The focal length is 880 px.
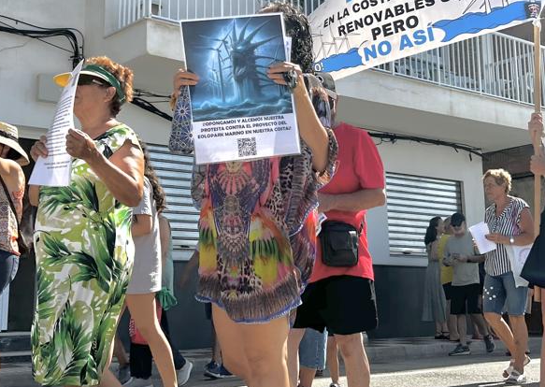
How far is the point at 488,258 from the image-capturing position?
28.0ft

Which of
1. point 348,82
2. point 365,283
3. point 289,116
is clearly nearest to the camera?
point 289,116

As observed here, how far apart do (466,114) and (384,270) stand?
294cm

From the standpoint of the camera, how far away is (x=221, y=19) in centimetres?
300

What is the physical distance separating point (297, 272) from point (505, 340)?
5474 millimetres

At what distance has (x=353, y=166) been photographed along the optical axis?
4088mm

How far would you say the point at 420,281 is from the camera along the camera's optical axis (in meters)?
15.0

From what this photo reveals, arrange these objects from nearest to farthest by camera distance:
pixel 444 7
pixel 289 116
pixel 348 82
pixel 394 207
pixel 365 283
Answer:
pixel 289 116 < pixel 365 283 < pixel 444 7 < pixel 348 82 < pixel 394 207

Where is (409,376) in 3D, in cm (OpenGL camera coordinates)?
(124, -163, -797)

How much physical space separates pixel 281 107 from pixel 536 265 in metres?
2.03

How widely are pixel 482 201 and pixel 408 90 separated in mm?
3924

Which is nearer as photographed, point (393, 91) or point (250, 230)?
point (250, 230)

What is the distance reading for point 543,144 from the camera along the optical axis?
442 centimetres

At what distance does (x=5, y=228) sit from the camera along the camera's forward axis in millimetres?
5259

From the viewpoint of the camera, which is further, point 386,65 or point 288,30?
point 386,65

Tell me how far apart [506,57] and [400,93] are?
3.44 m

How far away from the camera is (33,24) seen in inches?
435

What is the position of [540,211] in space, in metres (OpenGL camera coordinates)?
(1.39, -0.09, -4.51)

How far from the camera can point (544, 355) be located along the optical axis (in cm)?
412

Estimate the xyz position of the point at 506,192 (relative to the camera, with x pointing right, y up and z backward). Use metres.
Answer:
(2.07, 0.01, -7.69)

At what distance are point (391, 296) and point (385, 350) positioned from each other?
121 inches

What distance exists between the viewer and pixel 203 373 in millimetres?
8903
